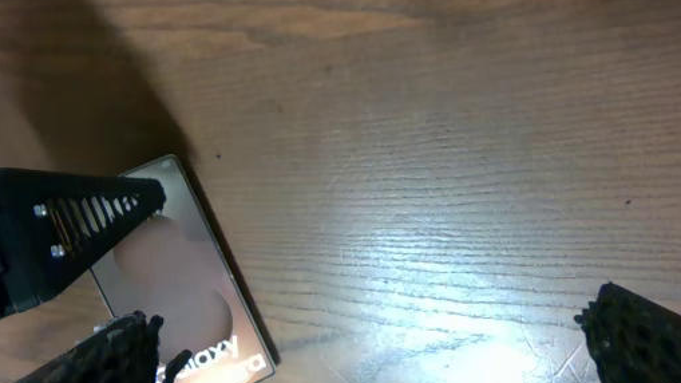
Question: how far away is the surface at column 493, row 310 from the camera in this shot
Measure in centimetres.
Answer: It's roughly 24.5 centimetres from the lens.

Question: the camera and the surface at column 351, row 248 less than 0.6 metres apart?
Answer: Yes

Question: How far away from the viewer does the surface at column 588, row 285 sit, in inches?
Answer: The depth is 8.9 inches.

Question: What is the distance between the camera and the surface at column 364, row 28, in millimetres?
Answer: Depth: 234 millimetres.

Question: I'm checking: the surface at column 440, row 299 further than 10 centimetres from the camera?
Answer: Yes

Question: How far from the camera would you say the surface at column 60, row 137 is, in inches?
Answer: About 12.6 inches.

